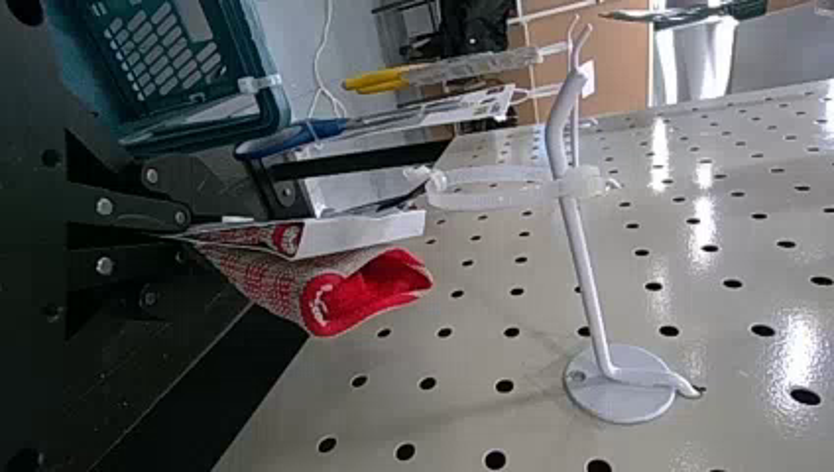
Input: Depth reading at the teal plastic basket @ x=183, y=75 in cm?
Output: 37.9
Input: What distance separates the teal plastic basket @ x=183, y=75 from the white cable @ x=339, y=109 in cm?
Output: 210.6
